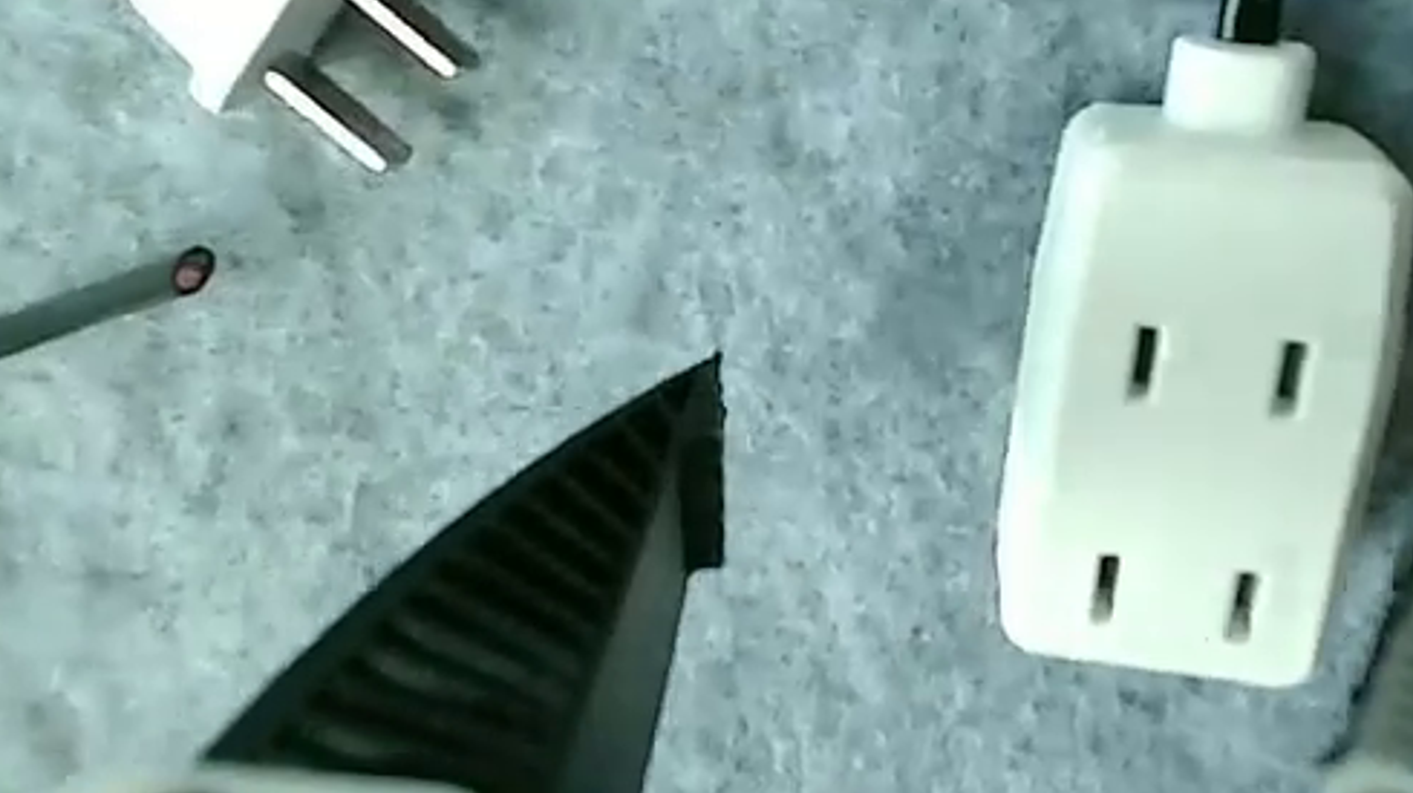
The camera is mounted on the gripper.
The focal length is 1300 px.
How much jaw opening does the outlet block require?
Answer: 3.0cm.
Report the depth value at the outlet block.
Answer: 10.7cm.
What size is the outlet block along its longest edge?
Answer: 5.5cm.
